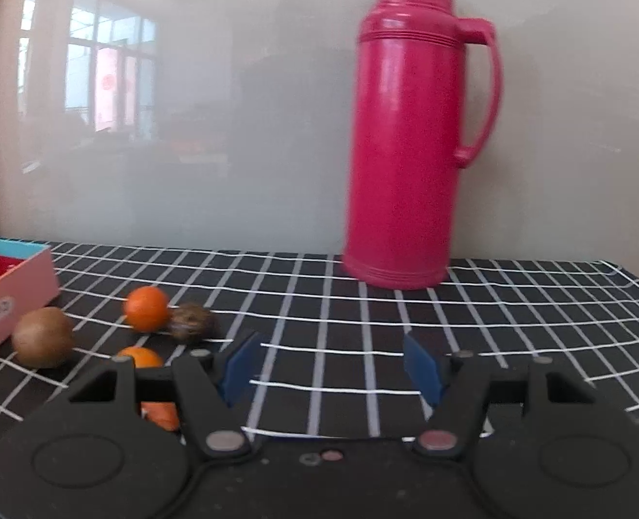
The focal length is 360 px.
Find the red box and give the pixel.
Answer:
[17,305]

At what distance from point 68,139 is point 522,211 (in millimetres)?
747

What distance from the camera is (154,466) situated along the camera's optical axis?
48 millimetres

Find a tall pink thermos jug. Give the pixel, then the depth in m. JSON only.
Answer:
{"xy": [410, 126], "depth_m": 0.352}

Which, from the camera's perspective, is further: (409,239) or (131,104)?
(131,104)

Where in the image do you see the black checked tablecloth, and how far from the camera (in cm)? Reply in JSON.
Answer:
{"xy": [536, 333], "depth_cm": 31.6}

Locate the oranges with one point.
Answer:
(139, 355)

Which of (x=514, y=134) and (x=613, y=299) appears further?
(x=514, y=134)

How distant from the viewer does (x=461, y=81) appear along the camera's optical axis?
338mm

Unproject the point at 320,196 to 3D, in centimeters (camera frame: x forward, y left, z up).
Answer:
(49.7, -0.1, 8.7)

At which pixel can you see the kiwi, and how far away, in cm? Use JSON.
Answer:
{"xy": [43, 342], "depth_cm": 21.7}

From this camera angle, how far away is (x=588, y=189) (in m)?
0.467

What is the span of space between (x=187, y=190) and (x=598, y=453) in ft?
1.761

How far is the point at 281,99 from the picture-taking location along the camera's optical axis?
45.3cm

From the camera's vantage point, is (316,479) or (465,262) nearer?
(316,479)

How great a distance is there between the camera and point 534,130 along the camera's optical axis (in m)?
0.444

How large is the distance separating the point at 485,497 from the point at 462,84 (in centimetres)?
39.8

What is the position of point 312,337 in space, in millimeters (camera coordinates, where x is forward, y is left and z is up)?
(317, 6, -69)

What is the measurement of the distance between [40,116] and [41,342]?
19.11 inches

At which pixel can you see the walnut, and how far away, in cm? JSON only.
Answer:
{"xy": [192, 320], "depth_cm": 29.2}

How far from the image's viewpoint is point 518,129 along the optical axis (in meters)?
0.446

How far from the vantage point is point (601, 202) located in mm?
472

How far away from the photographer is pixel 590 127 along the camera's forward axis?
43.1cm
